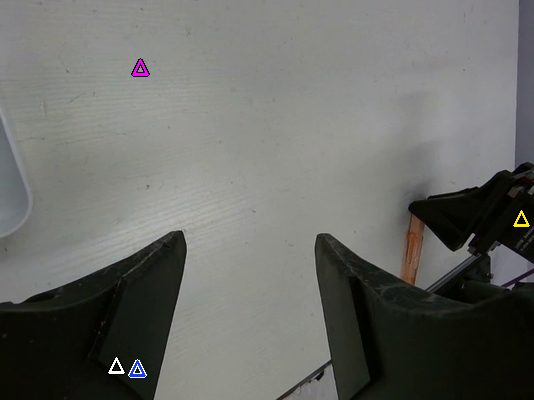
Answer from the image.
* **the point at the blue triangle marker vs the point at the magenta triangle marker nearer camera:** the point at the blue triangle marker
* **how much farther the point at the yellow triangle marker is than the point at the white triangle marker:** 9.5 inches
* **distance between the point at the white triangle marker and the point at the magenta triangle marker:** 7.9 inches
